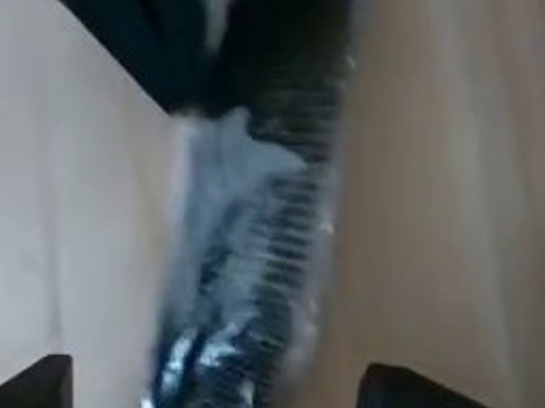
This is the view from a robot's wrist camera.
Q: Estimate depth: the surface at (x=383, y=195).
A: 12 centimetres
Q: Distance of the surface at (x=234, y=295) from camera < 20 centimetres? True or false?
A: true
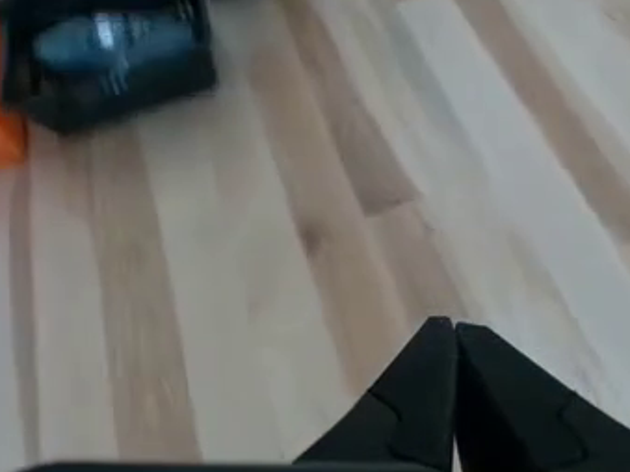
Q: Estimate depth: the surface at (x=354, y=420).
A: 7 centimetres
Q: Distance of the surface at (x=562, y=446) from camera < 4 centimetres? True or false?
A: false
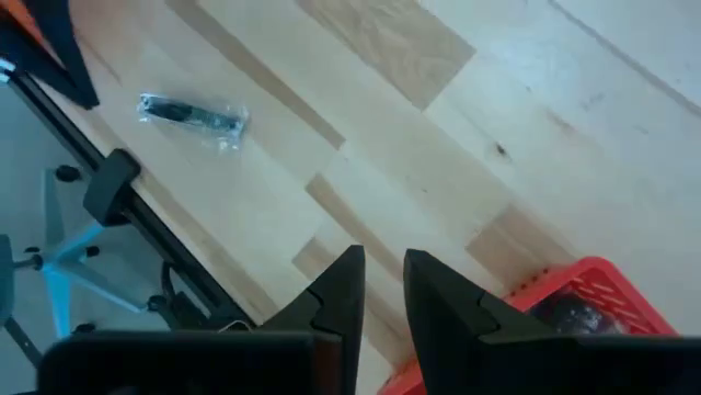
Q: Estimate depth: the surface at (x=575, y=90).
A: 19 centimetres
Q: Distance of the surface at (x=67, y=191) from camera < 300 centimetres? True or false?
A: true
